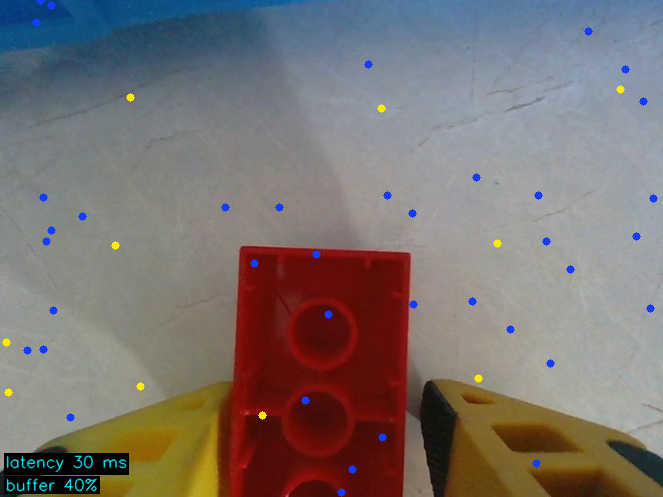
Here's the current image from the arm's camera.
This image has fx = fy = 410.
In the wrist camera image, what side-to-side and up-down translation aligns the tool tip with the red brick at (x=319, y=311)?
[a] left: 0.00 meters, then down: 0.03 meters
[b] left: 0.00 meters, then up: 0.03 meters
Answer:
[b]
